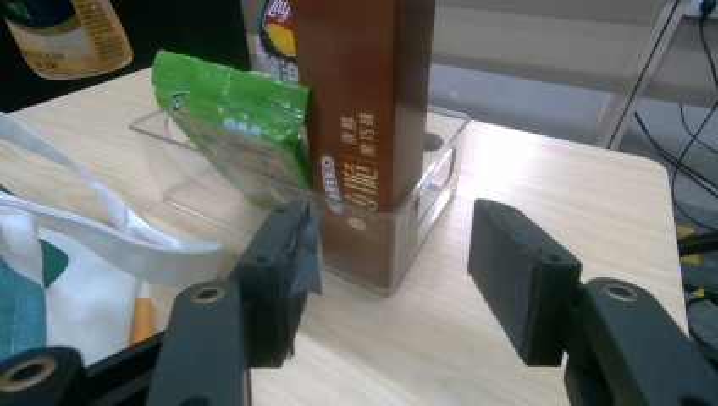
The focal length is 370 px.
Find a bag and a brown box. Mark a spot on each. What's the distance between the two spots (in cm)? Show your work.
Bag: at (80, 264), depth ≈ 23.8 cm
Brown box: at (363, 39), depth ≈ 16.2 cm
Difference across the image ≈ 21.5 cm
Depth difference = 23.8 - 16.2 = 7.6 cm
Distance = √(difference across the image² + depth difference²) = √(21.5² + 7.6²) = 22.8 cm
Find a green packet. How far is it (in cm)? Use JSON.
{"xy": [236, 109], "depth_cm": 21.4}
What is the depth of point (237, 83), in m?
0.22
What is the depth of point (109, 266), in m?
0.24
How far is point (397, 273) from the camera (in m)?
0.26
